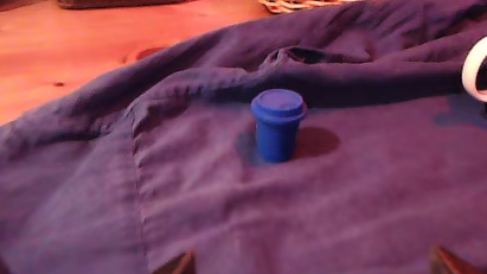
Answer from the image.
What's farther from the viewpoint: the worktop at (25, 85) or the small dark-blue coffee capsule at (280, 123)?
the worktop
Does the small dark-blue coffee capsule at (280, 123) fit in 0.46 inches of space side to side? (Y/N)
N
How much distance separates the camera from the tabletop at (262, 250)?
11.1 inches
longest dimension the small dark-blue coffee capsule at (280, 123)
1.9 inches
